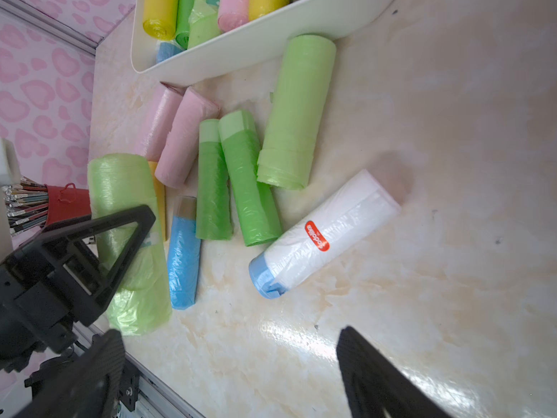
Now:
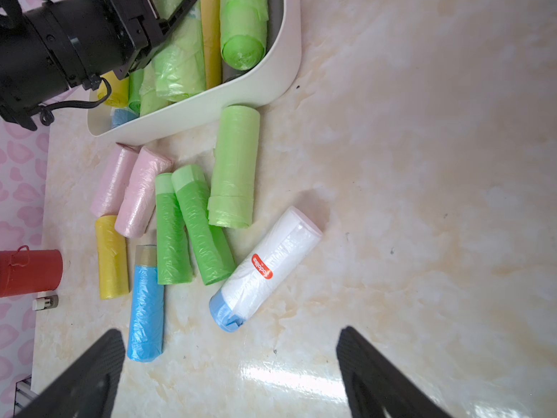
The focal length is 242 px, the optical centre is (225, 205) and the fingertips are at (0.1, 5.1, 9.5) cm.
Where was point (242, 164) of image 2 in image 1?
[307, 112]
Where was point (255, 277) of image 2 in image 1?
[307, 246]
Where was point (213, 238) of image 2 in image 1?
[260, 197]
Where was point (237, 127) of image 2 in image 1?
[306, 63]
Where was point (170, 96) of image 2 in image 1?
[223, 25]
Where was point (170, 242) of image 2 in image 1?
[211, 195]
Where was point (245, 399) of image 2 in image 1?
[276, 365]
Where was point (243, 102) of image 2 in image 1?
[317, 31]
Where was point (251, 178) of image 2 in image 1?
[314, 130]
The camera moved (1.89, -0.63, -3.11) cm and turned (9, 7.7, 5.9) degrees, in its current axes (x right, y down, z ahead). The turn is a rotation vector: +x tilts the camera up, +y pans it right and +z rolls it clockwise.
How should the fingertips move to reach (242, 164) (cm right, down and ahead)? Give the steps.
Match in image 1: (307, 112)
Lens distortion: small
Corrected for the turn = (307, 112) rotated by (-9, -7.7, -5.9) degrees = (262, 150)
Disparity in x = 262 - 242 = 20 px
Pixels from centre = 262 - 225 = 37 px
Depth = (focal length · move right - pixels from centre · move ahead) / disparity = (242 · 1.89 - 37 · (-3.11)) / 20 = (457.38 - (-115.07)) / 20 = 572.45 / 20 = 28.6 cm
Right of the camera ≈ 2.0 cm
Down from the camera ≈ -4.5 cm
Offset = (right, down, depth) - fingertips = (2.0, -4.5, 28.6) - (0.1, 5.1, 9.5) = (1.9, -9.6, 19.1) cm
Between the fingers? no
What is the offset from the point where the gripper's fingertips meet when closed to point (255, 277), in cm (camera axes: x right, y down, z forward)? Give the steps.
Match in image 1: (307, 246)
Lens distortion: small
Corrected for the turn = (307, 246) rotated by (-9, -7.7, -5.9) degrees = (280, 277)
Disparity in x = 280 - 255 = 25 px
Pixels from centre = 280 - 225 = 55 px
Depth = (focal length · move right - pixels from centre · move ahead) / disparity = (242 · 1.89 - 55 · (-3.11)) / 25 = (457.38 - (-171.05)) / 25 = 628.43 / 25 = 25.1 cm
Right of the camera ≈ 3.1 cm
Down from the camera ≈ 7.0 cm
Offset = (right, down, depth) - fingertips = (3.1, 7.0, 25.1) - (0.1, 5.1, 9.5) = (3.0, 1.9, 15.6) cm
Between the fingers? no
